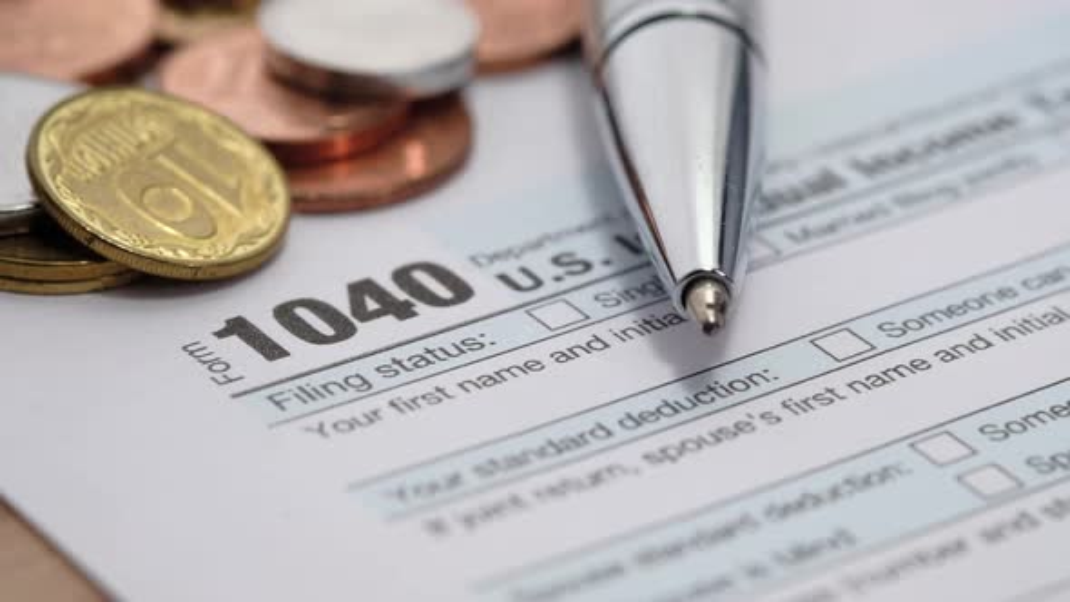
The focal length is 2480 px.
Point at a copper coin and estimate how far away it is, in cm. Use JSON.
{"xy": [272, 102], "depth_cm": 16.6}
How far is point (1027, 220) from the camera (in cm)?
15.8
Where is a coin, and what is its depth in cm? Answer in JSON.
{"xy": [158, 184], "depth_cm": 15.3}
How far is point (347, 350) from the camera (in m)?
0.145
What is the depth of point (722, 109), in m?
0.152
